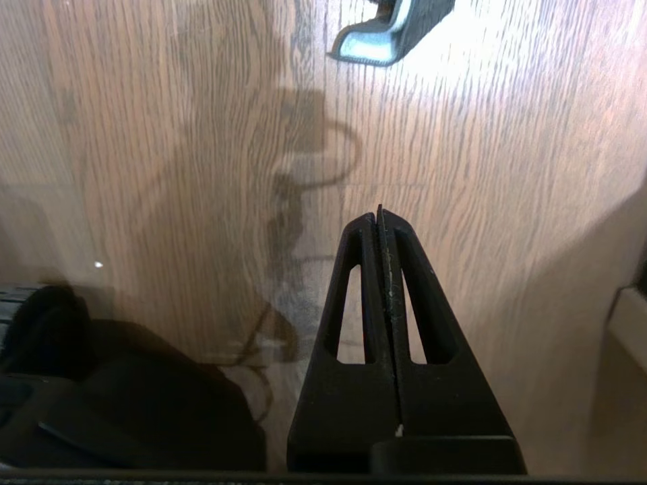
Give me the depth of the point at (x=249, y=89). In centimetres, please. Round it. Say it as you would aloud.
Forty-two centimetres.
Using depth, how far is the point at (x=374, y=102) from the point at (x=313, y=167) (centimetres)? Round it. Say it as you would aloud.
Nine centimetres.
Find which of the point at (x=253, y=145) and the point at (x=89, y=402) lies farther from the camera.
The point at (x=253, y=145).
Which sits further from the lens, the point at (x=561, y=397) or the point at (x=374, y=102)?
The point at (x=561, y=397).
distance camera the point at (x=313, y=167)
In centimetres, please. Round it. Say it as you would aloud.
Forty-five centimetres.
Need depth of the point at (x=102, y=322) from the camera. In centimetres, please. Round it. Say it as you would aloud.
Fifty-three centimetres.
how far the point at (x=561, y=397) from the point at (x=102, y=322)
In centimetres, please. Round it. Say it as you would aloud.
Sixty-one centimetres.
